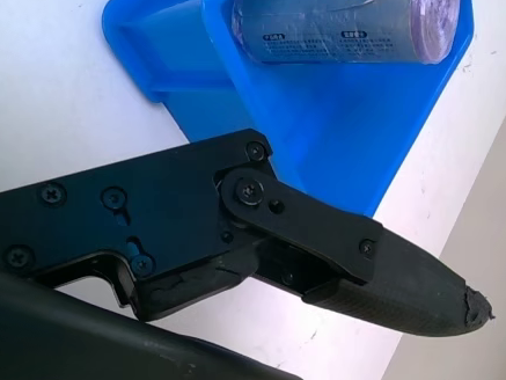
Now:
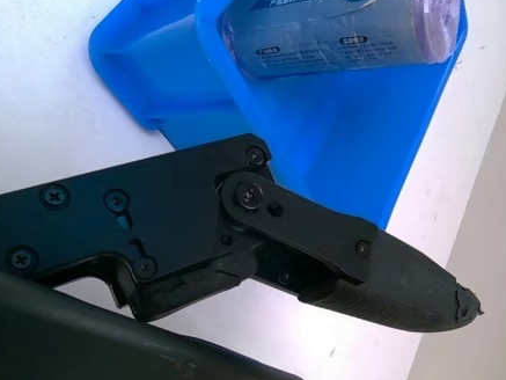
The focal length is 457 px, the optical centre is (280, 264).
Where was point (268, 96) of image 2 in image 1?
[271, 81]
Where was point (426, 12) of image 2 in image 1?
[423, 14]
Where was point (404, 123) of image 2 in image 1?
[401, 119]
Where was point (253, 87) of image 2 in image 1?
[257, 71]
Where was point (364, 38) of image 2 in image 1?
[364, 34]
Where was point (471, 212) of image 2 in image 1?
[466, 214]
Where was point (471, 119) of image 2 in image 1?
[474, 123]
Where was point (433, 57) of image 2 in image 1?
[427, 57]
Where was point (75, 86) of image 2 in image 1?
[86, 54]
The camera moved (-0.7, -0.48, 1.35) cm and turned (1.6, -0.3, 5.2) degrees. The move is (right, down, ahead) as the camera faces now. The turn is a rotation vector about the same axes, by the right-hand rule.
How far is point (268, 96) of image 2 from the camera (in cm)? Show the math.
Match in image 1: (271, 81)
Lens distortion: small
With the camera's turn undone = (271, 81) rotated by (-1.6, 0.3, -5.2) degrees = (258, 97)
Disparity in x = 258 - 268 = -10 px
Pixels from centre = 258 - 280 = -22 px
Depth = (focal length * move right - pixels from centre * move ahead) / disparity = (457 * (-0.7) - (-22) * 1.35) / (-10) = (-319.9 - (-29.7)) / (-10) = -290.2 / (-10) = 29.0 cm
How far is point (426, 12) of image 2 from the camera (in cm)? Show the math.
Match in image 1: (423, 14)
Lens distortion: small
With the camera's turn undone = (423, 14) rotated by (-1.6, 0.3, -5.2) degrees = (401, 18)
Disparity in x = 401 - 426 = -25 px
Pixels from centre = 401 - 280 = 121 px
Depth = (focal length * move right - pixels from centre * move ahead) / disparity = (457 * (-0.7) - 121 * 1.35) / (-25) = (-319.9 - 163.35) / (-25) = -483.25 / (-25) = 19.3 cm
